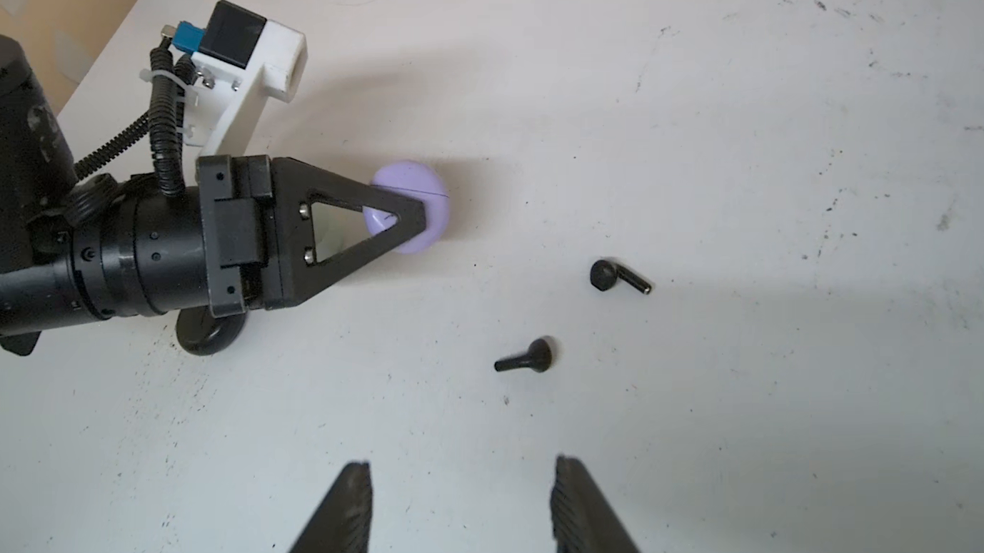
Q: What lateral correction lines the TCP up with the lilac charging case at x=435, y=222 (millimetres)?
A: 12 mm to the left
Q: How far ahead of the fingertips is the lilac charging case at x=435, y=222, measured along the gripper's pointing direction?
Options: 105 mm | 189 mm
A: 189 mm
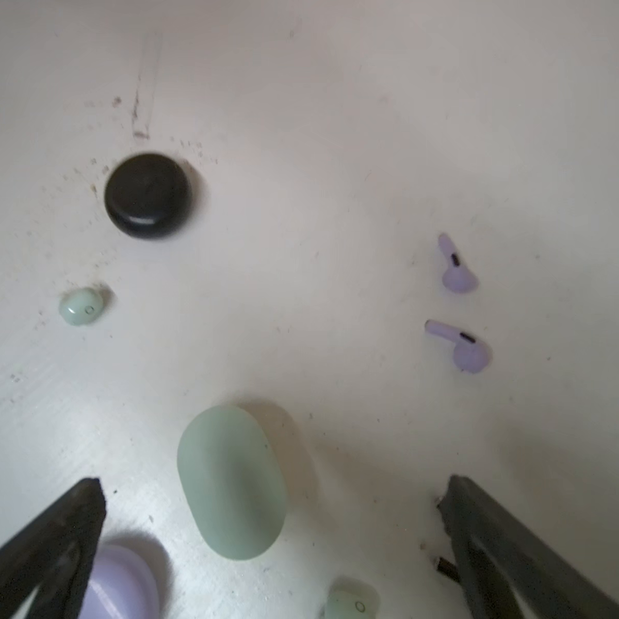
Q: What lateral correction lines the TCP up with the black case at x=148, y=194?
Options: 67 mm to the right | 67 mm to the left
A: 67 mm to the left
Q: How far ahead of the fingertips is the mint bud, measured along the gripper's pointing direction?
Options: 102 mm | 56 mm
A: 102 mm
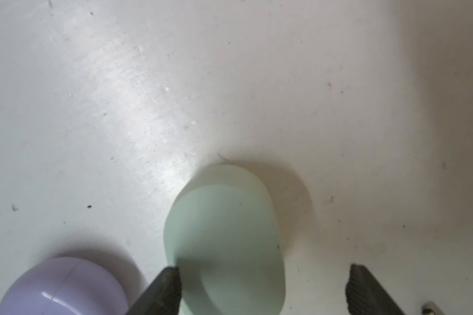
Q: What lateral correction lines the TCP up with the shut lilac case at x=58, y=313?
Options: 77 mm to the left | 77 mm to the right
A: 77 mm to the left
